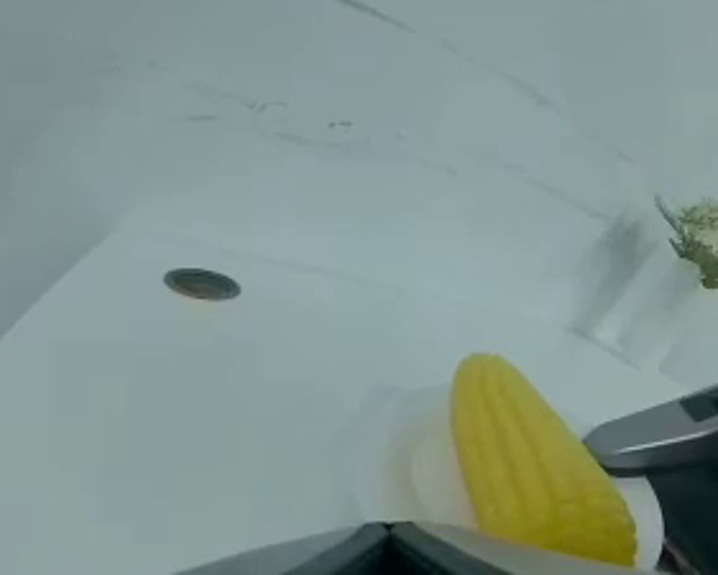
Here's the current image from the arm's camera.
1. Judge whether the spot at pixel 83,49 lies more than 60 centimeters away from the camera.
no
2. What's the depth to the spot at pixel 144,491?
That's 13.8 centimeters.
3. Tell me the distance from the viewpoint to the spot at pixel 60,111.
35.7 centimeters, roughly.
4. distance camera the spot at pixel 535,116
That's 51.1 centimeters.
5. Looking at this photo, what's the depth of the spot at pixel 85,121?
I'd say 37.0 centimeters.
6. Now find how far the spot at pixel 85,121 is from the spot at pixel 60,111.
approx 3.3 centimeters
